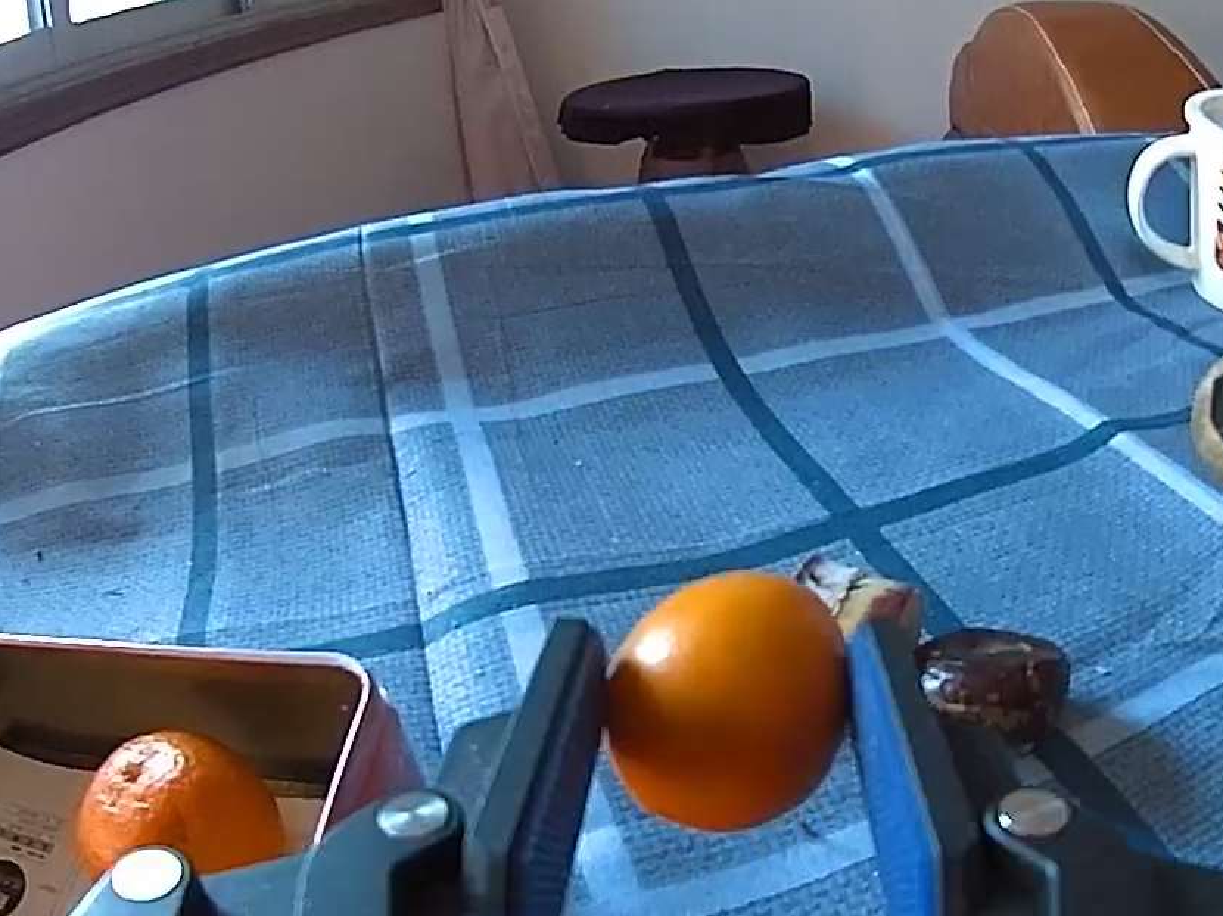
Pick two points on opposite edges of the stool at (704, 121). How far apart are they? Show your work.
True span ≈ 57.8 cm
Endpoints: (563, 135), (812, 111)
Apparent span = √((812 - 563)² + (135 - 111)²) = 250 px
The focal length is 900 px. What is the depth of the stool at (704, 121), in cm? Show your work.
Depth = focal length × true span / apparent span = 900 × 57.8 / 250 = 208.1 cm
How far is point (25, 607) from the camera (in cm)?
24.2
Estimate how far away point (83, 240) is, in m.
1.088
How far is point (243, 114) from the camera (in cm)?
144.4
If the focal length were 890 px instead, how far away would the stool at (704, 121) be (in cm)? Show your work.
Depth = focal length × true span / apparent span = 890 × 57.8 / 250 = 205.8 cm
